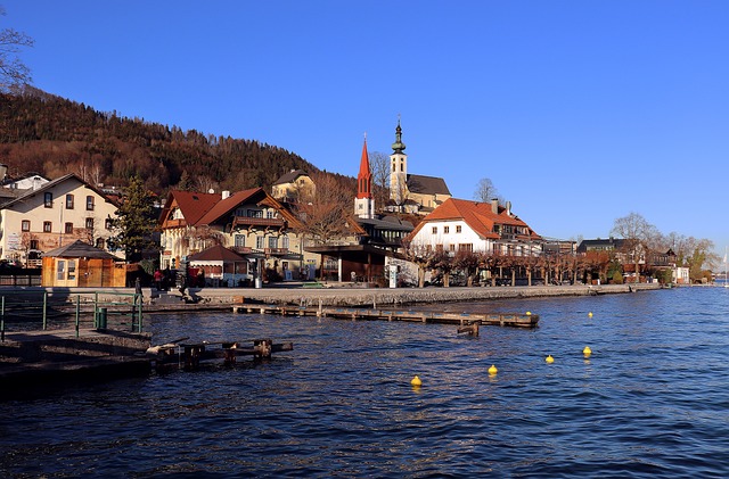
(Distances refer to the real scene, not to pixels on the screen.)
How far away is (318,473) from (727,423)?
35.1 ft

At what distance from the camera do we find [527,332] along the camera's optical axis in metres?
34.9

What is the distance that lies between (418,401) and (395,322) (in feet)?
72.2

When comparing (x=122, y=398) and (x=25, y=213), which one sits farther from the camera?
(x=25, y=213)

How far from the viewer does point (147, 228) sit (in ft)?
217

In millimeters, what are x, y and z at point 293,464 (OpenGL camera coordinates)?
(-1358, -4303, -12383)

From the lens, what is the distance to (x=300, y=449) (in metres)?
13.3

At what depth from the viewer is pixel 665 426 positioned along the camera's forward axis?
15.8 meters

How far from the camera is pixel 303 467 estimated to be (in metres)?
12.3

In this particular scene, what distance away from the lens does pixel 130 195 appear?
219 ft

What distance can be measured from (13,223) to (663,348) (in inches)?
2512

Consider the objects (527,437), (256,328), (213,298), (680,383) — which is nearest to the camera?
(527,437)

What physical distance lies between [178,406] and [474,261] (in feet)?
205

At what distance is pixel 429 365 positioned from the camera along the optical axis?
23766 mm

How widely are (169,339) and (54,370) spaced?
10088 mm

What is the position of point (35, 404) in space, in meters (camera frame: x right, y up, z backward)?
(-8.38, -4.21, -16.55)

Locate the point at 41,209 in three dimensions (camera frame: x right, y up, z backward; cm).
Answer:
(-3477, 319, -6988)

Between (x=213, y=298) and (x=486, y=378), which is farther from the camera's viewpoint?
(x=213, y=298)

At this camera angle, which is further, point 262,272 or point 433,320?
point 262,272

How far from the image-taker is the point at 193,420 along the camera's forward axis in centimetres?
1558

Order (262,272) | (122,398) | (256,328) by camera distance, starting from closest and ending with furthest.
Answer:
(122,398)
(256,328)
(262,272)

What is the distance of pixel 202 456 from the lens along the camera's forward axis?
12812mm

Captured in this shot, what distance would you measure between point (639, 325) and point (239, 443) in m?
33.9
